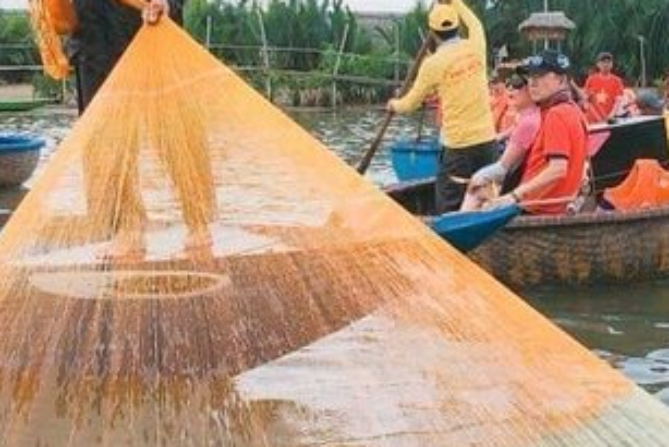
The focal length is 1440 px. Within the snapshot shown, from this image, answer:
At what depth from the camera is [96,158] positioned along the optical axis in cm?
358

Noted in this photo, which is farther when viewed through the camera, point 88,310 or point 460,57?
point 460,57

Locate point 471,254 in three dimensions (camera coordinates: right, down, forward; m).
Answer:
(0.68, 0.15, 7.11)

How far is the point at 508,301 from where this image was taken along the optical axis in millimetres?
3610

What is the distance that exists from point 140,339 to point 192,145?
53cm

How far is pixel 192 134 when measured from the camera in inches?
143

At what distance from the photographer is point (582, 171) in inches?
300

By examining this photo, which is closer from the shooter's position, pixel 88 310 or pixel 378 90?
pixel 88 310

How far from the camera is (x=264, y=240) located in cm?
350

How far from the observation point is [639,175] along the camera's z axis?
8532 millimetres

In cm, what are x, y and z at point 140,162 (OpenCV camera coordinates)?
(-47, -15, 357)

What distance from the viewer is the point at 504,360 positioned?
349 centimetres

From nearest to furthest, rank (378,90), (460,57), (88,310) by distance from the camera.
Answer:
(88,310)
(460,57)
(378,90)

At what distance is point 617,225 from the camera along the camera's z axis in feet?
24.4

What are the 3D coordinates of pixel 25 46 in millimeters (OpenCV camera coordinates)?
(-6203, -3558, 29762)

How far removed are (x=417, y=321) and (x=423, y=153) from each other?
405 inches

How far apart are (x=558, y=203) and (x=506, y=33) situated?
27.4 meters

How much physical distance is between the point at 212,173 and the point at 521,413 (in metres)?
0.95

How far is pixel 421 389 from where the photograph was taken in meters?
3.42

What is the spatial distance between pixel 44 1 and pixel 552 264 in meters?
3.66

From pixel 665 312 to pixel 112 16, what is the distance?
3.69 metres

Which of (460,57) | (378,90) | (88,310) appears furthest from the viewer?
(378,90)
